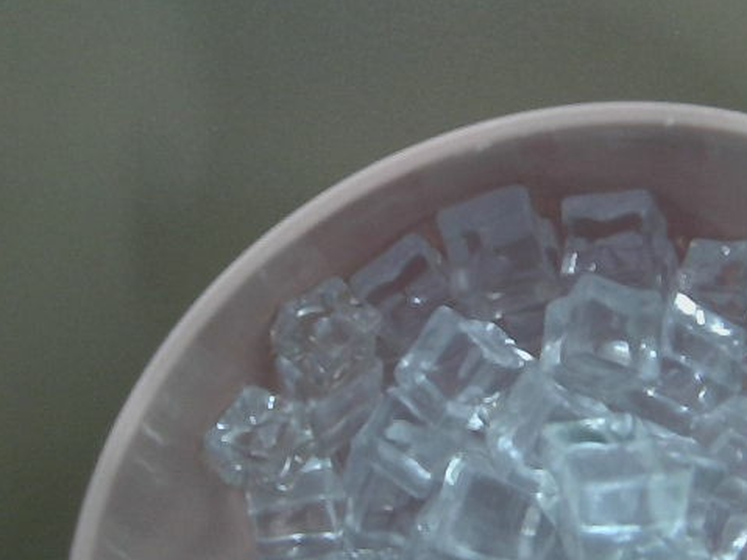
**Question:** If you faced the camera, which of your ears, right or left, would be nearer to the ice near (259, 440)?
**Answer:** Right.

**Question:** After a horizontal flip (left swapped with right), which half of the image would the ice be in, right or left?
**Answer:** Right.

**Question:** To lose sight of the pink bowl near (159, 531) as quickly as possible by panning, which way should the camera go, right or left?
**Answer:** Right.

